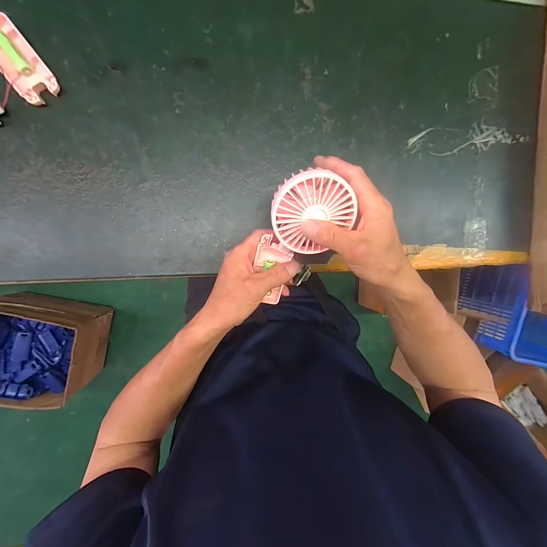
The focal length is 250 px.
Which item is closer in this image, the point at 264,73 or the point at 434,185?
the point at 264,73

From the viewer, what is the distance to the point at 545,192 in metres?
0.388

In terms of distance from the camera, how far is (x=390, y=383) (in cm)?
112.2

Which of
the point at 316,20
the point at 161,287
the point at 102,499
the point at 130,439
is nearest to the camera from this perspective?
the point at 102,499

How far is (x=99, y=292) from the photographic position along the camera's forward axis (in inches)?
39.56

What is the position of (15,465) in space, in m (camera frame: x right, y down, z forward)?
(-1.122, 0.835, 1.076)

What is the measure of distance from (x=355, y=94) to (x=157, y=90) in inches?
10.69

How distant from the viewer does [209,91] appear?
0.333 metres

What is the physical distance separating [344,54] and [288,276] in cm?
33.0

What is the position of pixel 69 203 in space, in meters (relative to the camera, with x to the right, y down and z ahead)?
(-0.263, -0.091, 0.319)

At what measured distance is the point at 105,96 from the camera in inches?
12.44

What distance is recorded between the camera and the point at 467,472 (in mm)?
214

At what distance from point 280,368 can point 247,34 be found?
448 mm

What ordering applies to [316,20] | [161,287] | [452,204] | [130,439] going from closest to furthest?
[130,439]
[316,20]
[452,204]
[161,287]

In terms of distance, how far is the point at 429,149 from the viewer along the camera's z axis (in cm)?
37.7

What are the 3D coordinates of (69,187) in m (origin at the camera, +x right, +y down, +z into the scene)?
(-0.263, -0.111, 0.319)

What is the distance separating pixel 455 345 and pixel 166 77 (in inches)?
19.92

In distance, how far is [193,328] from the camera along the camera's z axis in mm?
294

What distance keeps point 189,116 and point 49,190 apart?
20.2 cm

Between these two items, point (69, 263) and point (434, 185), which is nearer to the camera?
point (69, 263)

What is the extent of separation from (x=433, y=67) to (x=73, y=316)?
106.1 cm

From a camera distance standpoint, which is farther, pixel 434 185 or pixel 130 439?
pixel 434 185

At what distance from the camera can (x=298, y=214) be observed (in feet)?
0.826
